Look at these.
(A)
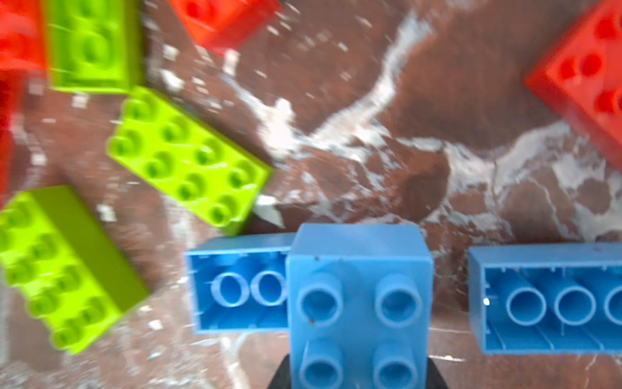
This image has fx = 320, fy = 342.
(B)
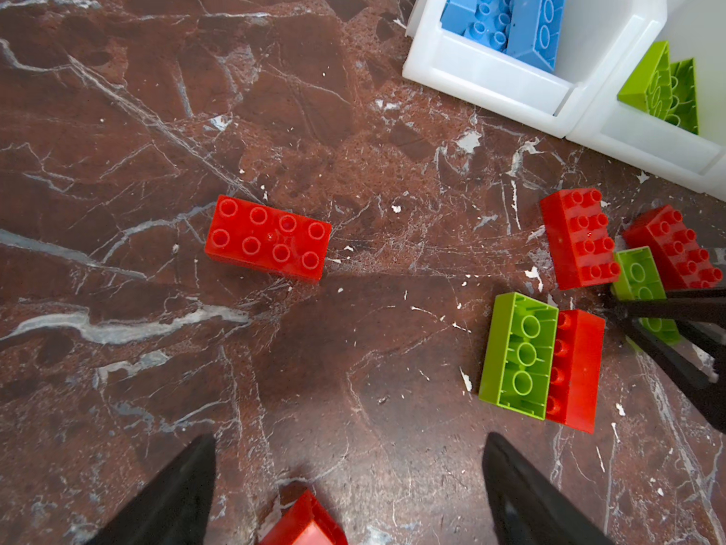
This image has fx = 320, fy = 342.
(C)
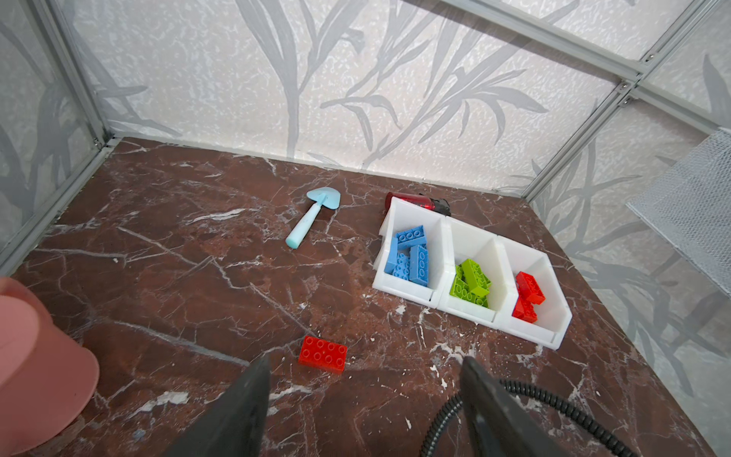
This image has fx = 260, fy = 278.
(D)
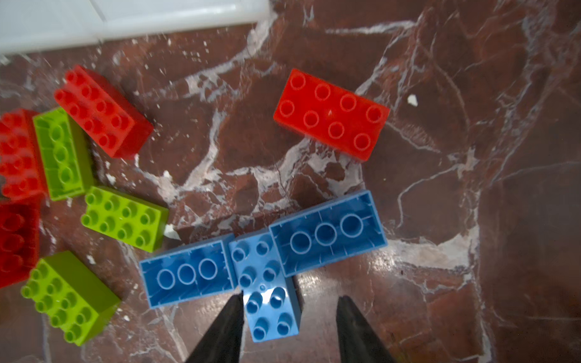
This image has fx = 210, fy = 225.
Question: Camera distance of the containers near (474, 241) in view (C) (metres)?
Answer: 0.562 m

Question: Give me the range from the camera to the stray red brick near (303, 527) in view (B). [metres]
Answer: 0.147 m

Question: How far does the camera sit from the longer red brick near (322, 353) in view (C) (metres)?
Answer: 0.360 m

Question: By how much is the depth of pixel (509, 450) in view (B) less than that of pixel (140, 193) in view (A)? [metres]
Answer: 0.075 m

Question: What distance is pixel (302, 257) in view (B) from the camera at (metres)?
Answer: 0.174 m

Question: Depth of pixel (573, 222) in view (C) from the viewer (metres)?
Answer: 0.778 m

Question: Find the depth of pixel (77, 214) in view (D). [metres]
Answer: 0.179 m

